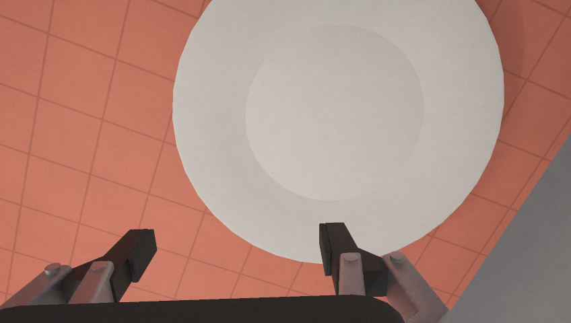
In this image, which is closer: the surface at (518,30) or the surface at (507,272)?
A. the surface at (518,30)
B. the surface at (507,272)
A.

Looking at this photo, what's the depth of the plate located at (337,117)?
A. 0.165 m
B. 0.584 m
C. 1.098 m
D. 0.311 m
D.

Find the real distance, not the image one, between the surface at (172,140) and the plate located at (337,117).
A. 0.147 m
B. 0.103 m
A.

From this vantage point, how far off is the surface at (163,52)?
A. 0.145 m
B. 0.295 m
B.

If I'm looking through this camera, how far away is the surface at (44,245)?
A. 0.224 m
B. 0.355 m
C. 0.562 m
B.

